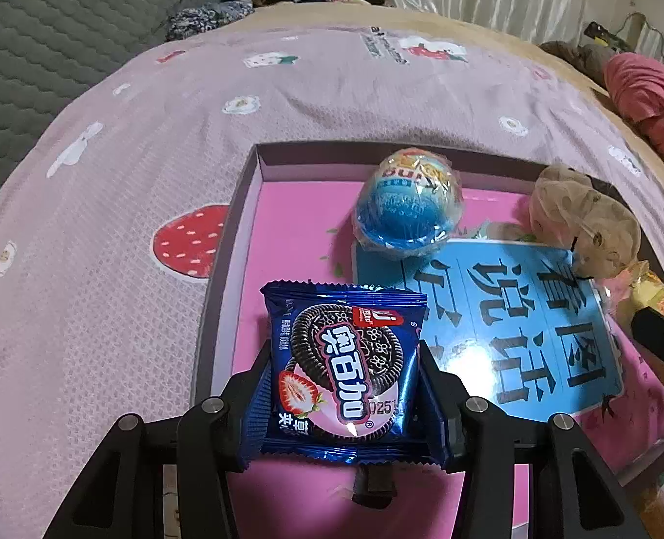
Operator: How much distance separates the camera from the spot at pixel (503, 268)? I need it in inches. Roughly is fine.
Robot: around 6 in
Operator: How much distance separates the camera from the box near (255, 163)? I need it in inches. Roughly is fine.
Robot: around 7 in
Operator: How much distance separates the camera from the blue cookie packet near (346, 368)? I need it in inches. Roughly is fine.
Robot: around 4 in
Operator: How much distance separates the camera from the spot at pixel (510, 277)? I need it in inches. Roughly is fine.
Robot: around 6 in
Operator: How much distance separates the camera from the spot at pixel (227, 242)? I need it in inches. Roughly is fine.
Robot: around 5 in
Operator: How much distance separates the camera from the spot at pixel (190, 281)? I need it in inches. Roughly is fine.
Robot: around 6 in
